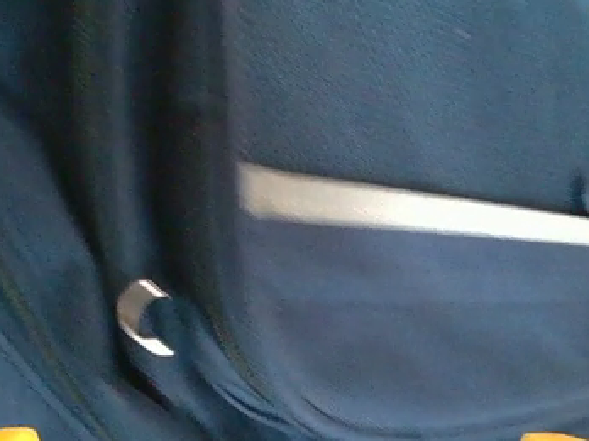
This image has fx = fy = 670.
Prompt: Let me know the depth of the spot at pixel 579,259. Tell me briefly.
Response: The depth of the spot at pixel 579,259 is 23.8 cm.

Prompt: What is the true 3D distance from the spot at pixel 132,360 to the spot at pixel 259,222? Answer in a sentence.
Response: From the spot at pixel 132,360 to the spot at pixel 259,222 it is 4.4 cm.

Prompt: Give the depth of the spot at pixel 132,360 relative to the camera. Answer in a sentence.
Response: The distance from the camera to the spot at pixel 132,360 comes out to 15.2 cm.

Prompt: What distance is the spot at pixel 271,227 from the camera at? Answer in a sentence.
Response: From the lens, the spot at pixel 271,227 is about 14.6 cm away.

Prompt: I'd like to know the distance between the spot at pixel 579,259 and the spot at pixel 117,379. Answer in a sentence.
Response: The vector from the spot at pixel 579,259 to the spot at pixel 117,379 has a length of 16.6 cm.

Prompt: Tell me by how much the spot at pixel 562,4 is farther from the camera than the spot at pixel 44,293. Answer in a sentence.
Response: Relative to the spot at pixel 44,293, the spot at pixel 562,4 is further back by 9.9 cm.

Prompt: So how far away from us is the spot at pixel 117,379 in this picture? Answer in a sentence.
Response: In camera coordinates, the spot at pixel 117,379 has a depth of 15.2 cm.

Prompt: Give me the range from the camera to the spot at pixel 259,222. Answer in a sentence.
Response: The range from the camera to the spot at pixel 259,222 is 14.4 cm.

